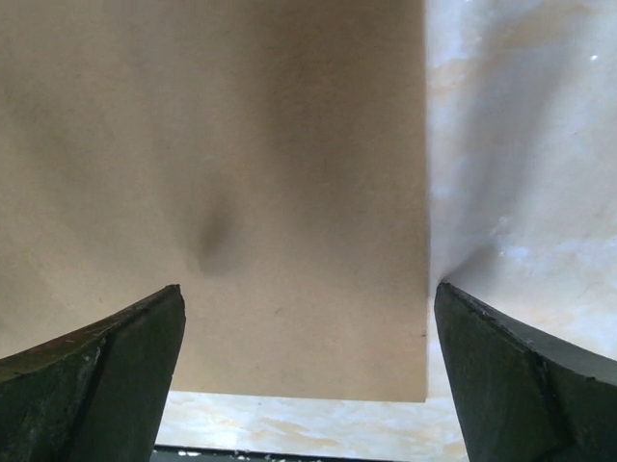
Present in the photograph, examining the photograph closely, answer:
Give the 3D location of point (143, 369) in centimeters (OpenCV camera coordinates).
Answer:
(-4.4, 3.7, 11.2)

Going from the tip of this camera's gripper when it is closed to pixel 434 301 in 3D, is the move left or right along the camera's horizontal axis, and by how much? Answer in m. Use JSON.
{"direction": "right", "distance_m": 0.046}

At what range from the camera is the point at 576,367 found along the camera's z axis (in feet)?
0.245

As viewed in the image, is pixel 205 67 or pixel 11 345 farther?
pixel 11 345

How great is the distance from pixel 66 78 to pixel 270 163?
60mm

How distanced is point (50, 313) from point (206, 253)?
3.94 inches

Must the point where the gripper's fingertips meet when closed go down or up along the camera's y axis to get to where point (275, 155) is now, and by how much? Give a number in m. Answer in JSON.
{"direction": "up", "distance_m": 0.043}

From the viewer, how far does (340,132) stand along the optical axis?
113mm

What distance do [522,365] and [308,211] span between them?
7.4 centimetres

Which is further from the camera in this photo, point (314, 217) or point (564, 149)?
point (314, 217)

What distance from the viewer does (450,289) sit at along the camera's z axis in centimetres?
13.4

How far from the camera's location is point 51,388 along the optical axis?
0.242 ft

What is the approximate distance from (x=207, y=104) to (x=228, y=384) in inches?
6.15

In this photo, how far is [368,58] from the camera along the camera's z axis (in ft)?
0.323

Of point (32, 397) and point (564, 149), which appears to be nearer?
point (32, 397)

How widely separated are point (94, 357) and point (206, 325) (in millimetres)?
98

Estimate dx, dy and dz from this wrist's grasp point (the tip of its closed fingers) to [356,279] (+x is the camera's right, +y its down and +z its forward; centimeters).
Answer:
(1.7, -0.4, 0.1)

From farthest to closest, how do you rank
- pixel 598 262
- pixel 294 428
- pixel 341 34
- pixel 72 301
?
pixel 294 428, pixel 72 301, pixel 598 262, pixel 341 34

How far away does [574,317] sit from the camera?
0.147 m

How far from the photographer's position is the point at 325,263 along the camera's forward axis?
147 millimetres

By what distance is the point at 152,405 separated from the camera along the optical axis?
0.388 feet

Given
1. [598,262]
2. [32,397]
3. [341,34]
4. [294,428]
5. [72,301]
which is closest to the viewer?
[32,397]

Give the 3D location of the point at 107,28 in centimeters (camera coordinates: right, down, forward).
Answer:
(-5.0, -5.0, 10.4)

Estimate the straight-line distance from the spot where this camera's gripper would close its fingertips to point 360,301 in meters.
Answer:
0.022

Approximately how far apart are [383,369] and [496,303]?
6.3 cm

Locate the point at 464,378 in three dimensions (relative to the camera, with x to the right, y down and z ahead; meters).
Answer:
(0.045, 0.043, 0.119)

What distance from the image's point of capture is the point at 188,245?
0.499 ft
